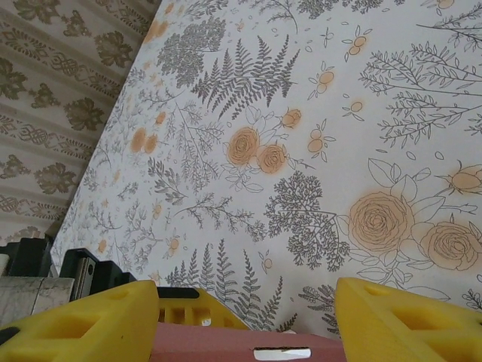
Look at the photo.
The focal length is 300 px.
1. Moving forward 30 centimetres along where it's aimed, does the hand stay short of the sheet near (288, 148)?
Nope.
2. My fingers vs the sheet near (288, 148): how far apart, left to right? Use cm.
4.0 centimetres to the right.
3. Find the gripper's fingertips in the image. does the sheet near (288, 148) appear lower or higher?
Higher.
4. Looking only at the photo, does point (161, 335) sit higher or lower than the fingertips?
Lower.
